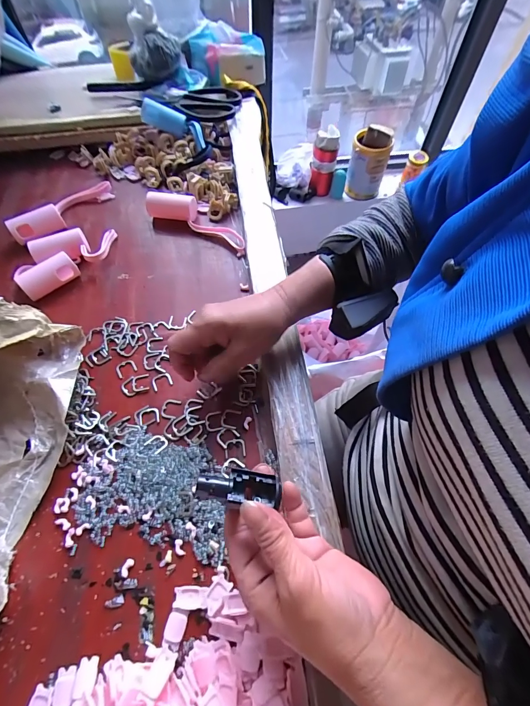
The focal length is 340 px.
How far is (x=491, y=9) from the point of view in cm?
92.5

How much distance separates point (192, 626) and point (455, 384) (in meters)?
0.248

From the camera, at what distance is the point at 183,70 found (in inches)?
23.17

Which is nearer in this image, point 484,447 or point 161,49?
point 484,447

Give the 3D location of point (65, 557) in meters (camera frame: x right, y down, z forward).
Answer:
(-0.159, 0.163, 0.270)

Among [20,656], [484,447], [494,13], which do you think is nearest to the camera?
[484,447]

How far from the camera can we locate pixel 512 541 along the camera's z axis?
0.142 metres

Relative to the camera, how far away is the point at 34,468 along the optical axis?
29.9 cm

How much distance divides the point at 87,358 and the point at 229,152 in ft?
1.238

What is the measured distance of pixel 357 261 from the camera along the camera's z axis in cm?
31.0

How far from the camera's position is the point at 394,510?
0.876 feet

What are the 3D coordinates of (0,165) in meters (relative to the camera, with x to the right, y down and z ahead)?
(-0.416, -0.295, 0.531)

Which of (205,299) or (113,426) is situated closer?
(113,426)

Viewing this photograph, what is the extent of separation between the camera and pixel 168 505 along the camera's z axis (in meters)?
0.284

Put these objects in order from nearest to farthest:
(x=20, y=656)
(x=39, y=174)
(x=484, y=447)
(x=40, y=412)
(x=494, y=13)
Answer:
(x=484, y=447), (x=20, y=656), (x=40, y=412), (x=39, y=174), (x=494, y=13)

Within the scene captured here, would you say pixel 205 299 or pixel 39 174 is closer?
pixel 205 299

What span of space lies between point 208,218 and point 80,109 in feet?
1.260

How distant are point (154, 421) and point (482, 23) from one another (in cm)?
137.6

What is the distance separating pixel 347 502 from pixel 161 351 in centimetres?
24.4

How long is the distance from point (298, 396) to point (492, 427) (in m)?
0.184

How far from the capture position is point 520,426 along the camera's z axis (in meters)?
0.143

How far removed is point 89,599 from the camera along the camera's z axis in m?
0.256

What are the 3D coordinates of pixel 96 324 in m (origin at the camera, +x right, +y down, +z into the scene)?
(-0.190, -0.032, 0.379)
